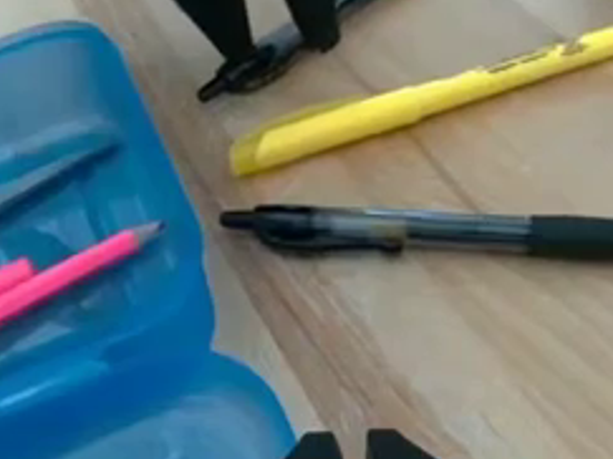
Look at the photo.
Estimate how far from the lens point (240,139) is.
26.9 cm
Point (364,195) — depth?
25.5 cm
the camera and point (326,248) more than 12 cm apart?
Yes
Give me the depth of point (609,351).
20.7 cm
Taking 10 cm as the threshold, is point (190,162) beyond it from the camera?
Yes
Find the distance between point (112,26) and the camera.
34.4 cm
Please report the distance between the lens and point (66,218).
26.5 cm
